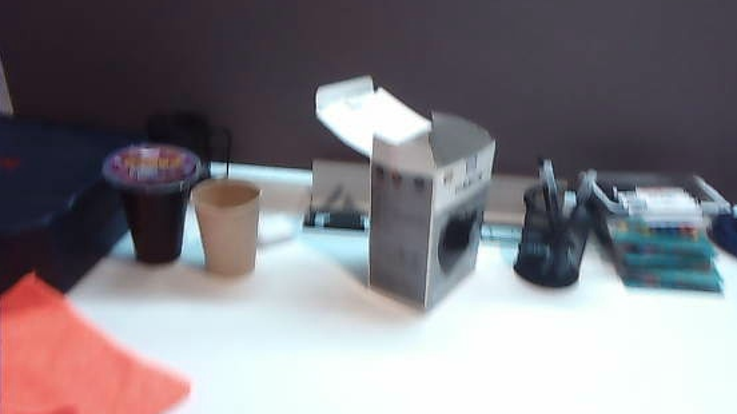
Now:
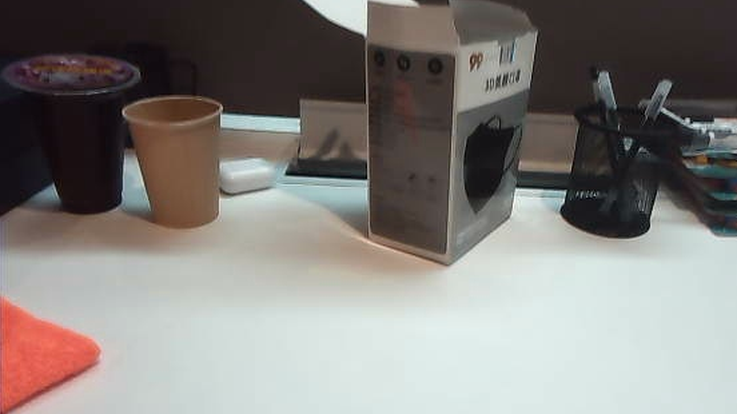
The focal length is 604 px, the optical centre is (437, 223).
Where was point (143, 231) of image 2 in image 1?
[202, 283]
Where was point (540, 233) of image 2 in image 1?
[497, 284]
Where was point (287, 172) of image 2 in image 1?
[304, 223]
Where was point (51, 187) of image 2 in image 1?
[127, 242]
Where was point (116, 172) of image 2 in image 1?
[179, 233]
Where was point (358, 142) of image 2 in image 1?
[358, 195]
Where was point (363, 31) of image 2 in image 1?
[369, 153]
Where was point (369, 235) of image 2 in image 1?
[368, 286]
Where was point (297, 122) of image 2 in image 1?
[310, 175]
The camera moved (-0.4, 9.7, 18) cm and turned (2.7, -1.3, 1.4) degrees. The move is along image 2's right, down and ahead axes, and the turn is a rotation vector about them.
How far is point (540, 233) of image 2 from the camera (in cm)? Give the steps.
Same point in image 1: (497, 284)
Lens distortion: small
With the camera's turn undone = (497, 284) rotated by (-2.7, 1.3, -1.4) degrees = (513, 311)
Shift in y = 311 - 233 = 78 px
Pixels from centre = 311 - 223 = 88 px
Depth = (focal length * move down - pixels from centre * move ahead) / shift = (604 * 9.7 - 88 * 18) / 78 = (5858.8 - 1584) / 78 = 4274.8 / 78 = 54.8 cm
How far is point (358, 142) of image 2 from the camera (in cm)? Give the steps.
Same point in image 1: (358, 195)
Lens distortion: small
With the camera's turn undone = (358, 195) rotated by (-2.7, 1.3, -1.4) degrees = (372, 225)
Shift in y = 225 - 142 = 83 px
Pixels from centre = 225 - 223 = 2 px
Depth = (focal length * move down - pixels from centre * move ahead) / shift = (604 * 9.7 - 2 * 18) / 83 = (5858.8 - 36) / 83 = 5822.8 / 83 = 70.2 cm
